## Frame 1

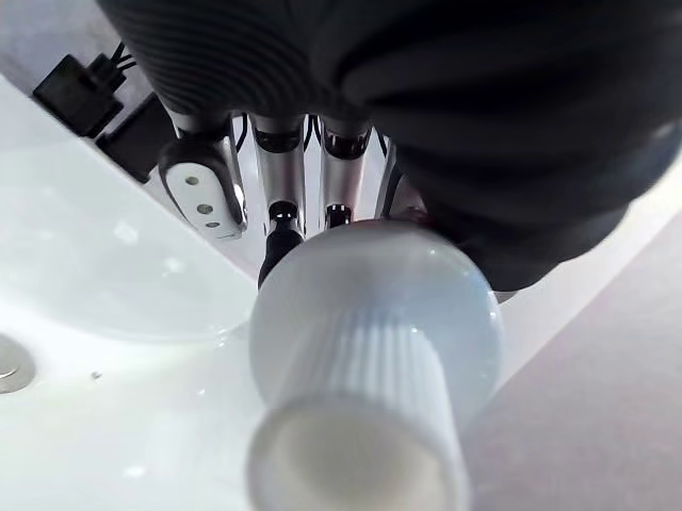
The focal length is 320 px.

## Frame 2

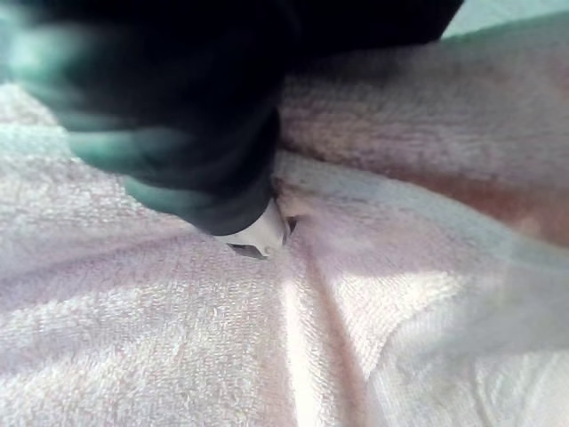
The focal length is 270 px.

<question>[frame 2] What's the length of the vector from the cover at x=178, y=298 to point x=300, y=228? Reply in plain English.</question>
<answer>Roughly 0.055 m in a straight line.</answer>
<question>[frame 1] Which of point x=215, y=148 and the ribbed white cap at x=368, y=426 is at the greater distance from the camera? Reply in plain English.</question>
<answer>Point x=215, y=148 is further.</answer>
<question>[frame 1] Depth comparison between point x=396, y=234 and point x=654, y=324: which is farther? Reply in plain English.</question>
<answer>My answer is point x=654, y=324.</answer>
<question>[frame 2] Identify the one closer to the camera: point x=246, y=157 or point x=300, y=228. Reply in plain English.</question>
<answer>The nearer one is point x=246, y=157.</answer>
